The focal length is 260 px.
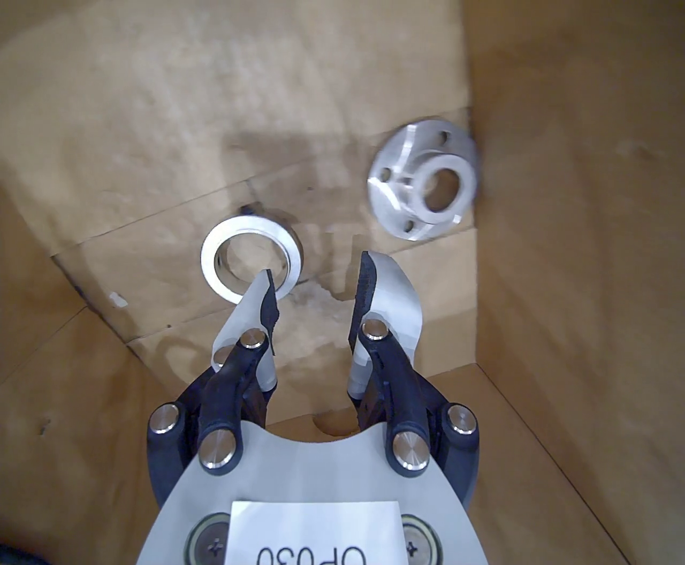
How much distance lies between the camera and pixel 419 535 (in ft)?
0.238

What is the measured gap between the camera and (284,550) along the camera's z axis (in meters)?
0.069

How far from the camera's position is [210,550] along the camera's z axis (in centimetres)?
7.1

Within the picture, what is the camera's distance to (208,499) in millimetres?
78

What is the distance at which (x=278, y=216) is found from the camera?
0.372 m

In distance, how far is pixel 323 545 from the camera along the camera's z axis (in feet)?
0.228

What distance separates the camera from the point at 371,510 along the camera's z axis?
0.248ft

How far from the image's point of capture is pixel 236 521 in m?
0.073

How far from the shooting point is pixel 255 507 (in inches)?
3.00
